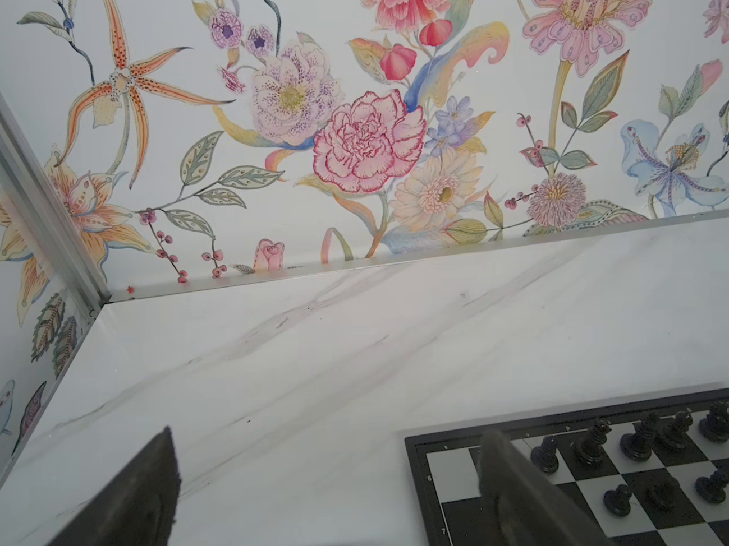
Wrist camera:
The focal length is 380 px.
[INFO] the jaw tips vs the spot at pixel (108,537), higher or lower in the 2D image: higher
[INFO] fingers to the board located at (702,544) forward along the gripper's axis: 78 mm
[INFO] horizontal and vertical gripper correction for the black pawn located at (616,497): right by 211 mm, then down by 192 mm
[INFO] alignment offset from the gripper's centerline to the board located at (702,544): right by 255 mm, then down by 200 mm
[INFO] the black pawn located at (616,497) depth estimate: 274 mm
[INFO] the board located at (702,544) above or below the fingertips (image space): below
